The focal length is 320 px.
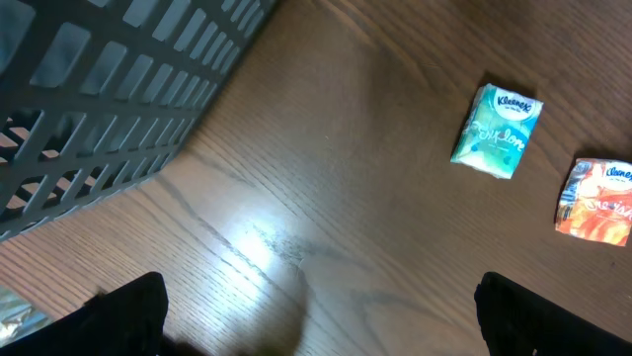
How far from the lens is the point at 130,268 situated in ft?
1.154

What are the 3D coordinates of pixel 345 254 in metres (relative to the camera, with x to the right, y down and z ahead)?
(0.028, 0.079, 0.334)

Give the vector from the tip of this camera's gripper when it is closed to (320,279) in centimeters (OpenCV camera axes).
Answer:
(0.3, 7.2, 24.3)

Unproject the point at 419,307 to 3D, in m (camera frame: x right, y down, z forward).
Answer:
(0.105, 0.134, 0.335)

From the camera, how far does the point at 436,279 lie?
0.330 m

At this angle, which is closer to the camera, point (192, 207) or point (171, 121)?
point (171, 121)

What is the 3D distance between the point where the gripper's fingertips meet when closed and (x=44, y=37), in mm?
124

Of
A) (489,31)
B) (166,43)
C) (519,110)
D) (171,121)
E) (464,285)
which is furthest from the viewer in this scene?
(464,285)

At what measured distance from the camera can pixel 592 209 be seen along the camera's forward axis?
28.6 centimetres

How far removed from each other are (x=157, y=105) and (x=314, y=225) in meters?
0.186

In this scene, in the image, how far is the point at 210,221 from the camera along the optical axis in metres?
0.340

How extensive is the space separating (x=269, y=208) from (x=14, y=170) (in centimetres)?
21.7

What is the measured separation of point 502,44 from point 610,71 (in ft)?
0.341

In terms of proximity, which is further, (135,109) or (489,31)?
(489,31)

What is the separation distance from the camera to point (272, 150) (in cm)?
32.8

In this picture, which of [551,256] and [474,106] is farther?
[551,256]

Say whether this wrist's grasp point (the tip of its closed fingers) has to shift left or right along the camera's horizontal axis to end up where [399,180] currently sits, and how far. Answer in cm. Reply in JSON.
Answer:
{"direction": "right", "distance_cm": 8.2}

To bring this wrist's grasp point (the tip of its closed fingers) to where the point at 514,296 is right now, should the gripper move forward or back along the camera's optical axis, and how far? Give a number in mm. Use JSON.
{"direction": "back", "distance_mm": 18}

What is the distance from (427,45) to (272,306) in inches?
12.18

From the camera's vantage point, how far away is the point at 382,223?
0.328 m

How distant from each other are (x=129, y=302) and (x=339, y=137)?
0.863 ft

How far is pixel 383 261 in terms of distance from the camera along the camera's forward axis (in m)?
0.332

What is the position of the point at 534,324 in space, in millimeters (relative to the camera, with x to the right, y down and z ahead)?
(48, 32, 71)

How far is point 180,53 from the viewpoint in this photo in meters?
0.197

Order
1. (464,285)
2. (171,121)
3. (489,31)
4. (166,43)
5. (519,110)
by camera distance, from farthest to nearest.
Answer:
(464,285) > (489,31) > (519,110) > (171,121) > (166,43)

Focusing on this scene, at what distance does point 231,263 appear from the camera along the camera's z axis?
343 millimetres

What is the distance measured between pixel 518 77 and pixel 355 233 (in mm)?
220
